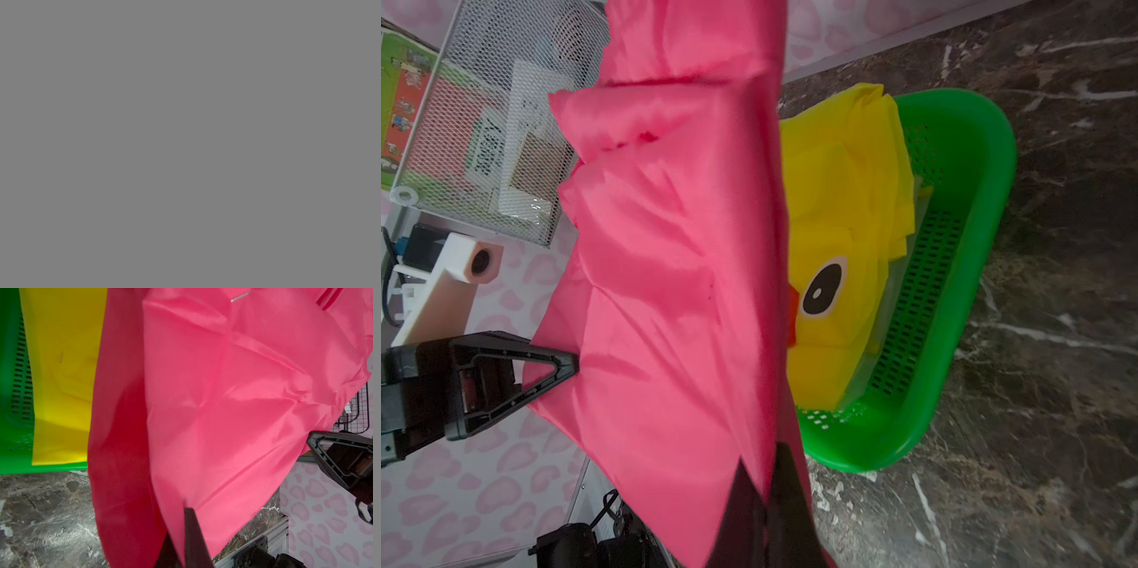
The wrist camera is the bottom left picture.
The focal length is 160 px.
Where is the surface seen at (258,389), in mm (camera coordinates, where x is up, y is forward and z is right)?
(25, 111, 51)

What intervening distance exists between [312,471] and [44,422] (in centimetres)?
89.0

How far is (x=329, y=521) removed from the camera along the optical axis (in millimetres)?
656

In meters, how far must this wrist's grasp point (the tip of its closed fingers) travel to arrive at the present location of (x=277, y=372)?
0.114

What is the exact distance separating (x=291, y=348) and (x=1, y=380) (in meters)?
0.329

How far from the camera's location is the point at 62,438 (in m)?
0.169

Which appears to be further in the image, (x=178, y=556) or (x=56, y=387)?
(x=56, y=387)

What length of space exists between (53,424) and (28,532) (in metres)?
0.161

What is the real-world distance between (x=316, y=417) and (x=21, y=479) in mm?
380

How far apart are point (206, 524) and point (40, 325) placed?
0.265 metres

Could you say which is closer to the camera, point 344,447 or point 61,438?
point 61,438

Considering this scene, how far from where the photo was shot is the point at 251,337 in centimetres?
10.3

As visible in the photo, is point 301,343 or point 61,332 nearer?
point 301,343

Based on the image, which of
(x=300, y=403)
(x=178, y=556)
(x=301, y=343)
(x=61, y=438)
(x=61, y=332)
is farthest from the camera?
(x=61, y=332)

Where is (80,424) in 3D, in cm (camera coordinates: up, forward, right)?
(0.4, 18.9, -13.0)

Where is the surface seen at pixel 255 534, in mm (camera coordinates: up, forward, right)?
(-366, 579, 252)

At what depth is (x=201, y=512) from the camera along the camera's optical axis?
0.330ft

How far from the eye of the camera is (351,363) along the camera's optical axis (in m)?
0.161

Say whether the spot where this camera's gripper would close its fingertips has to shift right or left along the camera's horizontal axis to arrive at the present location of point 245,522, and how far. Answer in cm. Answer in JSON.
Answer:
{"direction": "right", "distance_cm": 4.7}

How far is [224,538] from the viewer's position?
0.112 meters

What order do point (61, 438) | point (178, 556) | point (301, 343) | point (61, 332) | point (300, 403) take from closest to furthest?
point (178, 556) < point (301, 343) < point (300, 403) < point (61, 438) < point (61, 332)

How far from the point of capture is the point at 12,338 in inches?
8.09

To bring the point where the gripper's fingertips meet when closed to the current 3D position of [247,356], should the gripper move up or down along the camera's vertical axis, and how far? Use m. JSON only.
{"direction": "up", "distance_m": 0.094}

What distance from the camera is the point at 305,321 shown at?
0.388 ft

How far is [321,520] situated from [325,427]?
71.5 centimetres

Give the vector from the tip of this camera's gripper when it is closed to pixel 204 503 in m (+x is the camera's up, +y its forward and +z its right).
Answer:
(0.004, 0.007, 0.012)

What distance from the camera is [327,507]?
66.0cm
